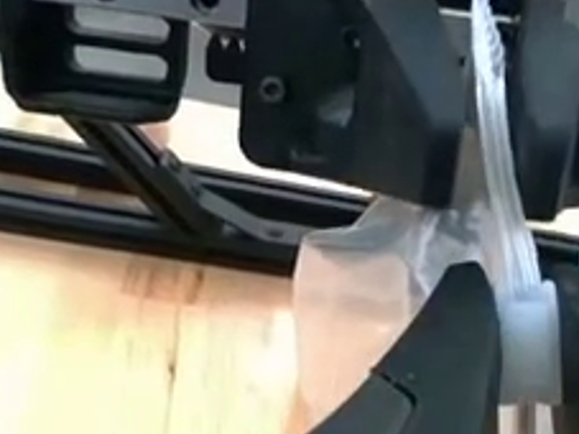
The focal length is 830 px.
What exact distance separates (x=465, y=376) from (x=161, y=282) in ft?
1.44

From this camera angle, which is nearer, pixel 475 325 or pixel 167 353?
pixel 475 325

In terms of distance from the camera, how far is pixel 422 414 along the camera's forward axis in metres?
0.07

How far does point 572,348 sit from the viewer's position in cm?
8.7

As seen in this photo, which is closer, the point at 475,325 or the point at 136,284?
the point at 475,325

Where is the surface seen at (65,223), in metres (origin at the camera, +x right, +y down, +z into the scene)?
(-0.127, 0.003, 0.509)

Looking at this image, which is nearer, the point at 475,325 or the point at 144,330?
the point at 475,325

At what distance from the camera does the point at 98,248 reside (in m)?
0.52

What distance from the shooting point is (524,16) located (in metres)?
0.14

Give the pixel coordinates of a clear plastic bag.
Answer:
(496,205)

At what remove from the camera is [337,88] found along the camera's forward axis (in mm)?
155

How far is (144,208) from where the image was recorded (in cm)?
53.2

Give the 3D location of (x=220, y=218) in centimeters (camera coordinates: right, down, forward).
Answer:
(-3.9, 0.0, 50.8)

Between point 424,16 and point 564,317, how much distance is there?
69 millimetres

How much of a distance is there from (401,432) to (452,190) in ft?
0.23

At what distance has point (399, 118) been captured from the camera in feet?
0.45

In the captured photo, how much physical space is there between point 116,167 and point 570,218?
36.1 centimetres

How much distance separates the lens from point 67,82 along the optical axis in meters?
0.18
